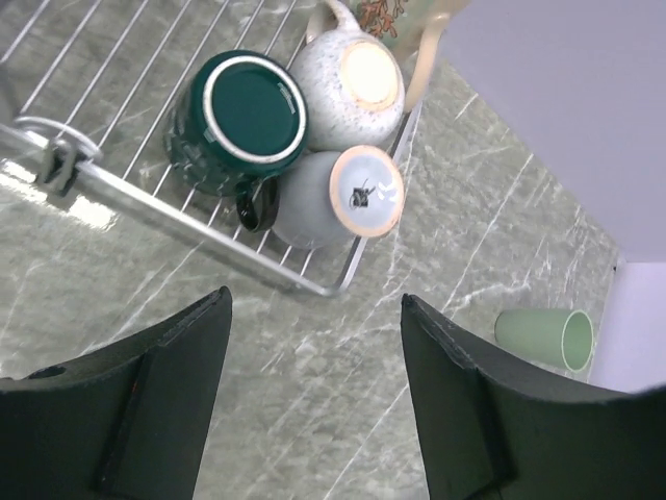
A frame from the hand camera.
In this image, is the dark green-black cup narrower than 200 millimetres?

Yes.

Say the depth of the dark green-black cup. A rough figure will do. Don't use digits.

Two hundred fifty-five millimetres.

